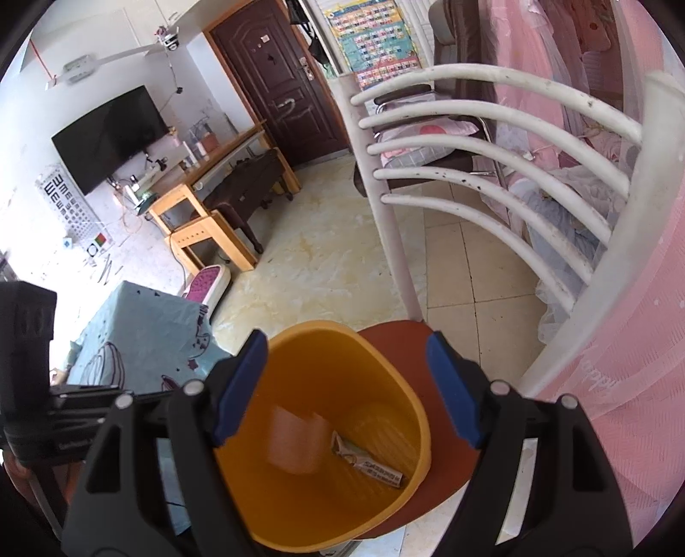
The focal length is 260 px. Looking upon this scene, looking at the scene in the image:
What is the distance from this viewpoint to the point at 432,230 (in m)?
1.262

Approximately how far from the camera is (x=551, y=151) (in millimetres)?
646

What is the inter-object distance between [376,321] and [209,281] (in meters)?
1.140

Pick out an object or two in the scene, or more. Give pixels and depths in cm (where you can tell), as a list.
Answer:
- pale pinkish sheet (300, 441): 33.2 cm
- crumpled printed wrapper (373, 467)

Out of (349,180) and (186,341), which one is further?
(349,180)

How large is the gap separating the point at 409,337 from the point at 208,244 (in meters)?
2.020

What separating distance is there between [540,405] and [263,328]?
1.299 m

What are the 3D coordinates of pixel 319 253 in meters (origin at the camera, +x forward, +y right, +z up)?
(1.502, -0.159, 0.101)

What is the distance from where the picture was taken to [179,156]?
1.751 metres

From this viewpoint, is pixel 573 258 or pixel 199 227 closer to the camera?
pixel 573 258

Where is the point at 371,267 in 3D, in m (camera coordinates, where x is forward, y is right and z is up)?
(1.265, 0.117, 0.019)

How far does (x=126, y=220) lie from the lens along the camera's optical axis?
4.444 ft

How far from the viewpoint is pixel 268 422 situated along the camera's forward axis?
302mm

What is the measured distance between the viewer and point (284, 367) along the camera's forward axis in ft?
0.977

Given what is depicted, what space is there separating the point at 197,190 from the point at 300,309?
37.30 inches

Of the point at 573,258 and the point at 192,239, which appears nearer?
the point at 573,258

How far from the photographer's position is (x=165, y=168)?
162.7 centimetres

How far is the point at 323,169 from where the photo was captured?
2.470m
